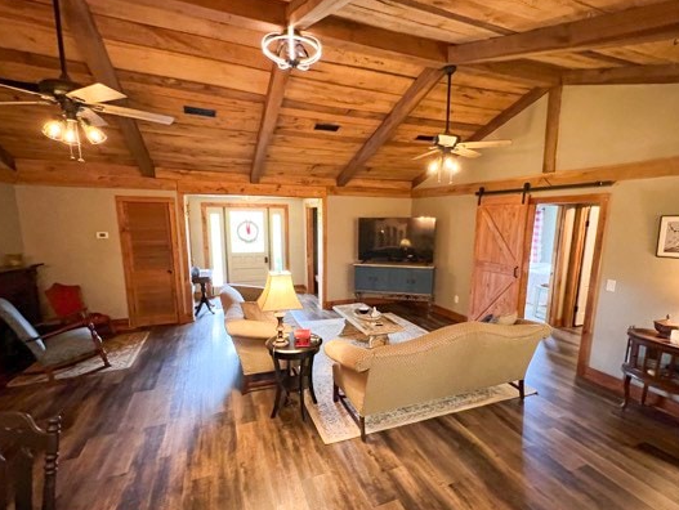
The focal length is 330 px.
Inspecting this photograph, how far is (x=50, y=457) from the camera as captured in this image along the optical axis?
1240 millimetres

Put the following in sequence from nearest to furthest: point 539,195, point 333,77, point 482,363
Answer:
point 482,363 → point 333,77 → point 539,195

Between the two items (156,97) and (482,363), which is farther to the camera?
(156,97)

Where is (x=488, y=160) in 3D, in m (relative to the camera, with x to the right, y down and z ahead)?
(2.38, -1.48, 5.26)

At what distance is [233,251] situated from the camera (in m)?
8.42

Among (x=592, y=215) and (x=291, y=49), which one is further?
(x=592, y=215)

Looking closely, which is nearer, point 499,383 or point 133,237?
point 499,383

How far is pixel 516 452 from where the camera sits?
2.53 metres

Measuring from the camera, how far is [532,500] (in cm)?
208

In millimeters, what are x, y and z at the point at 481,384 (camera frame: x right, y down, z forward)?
(1387, 1268, 3122)

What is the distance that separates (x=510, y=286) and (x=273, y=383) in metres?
3.66

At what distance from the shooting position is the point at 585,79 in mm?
3807

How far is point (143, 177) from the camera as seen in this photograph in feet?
18.0

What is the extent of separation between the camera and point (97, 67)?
3.24 metres

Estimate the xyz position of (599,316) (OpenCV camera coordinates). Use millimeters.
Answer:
(2989, 709, 3647)

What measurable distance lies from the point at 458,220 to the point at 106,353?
5.75 meters

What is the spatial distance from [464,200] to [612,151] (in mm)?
2402

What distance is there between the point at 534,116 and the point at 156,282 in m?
6.32

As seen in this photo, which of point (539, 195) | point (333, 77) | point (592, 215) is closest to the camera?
point (333, 77)

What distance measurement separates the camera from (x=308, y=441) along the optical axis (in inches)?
108

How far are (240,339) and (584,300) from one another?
5697 mm

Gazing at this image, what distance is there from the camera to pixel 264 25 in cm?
263

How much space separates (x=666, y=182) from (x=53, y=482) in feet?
15.9
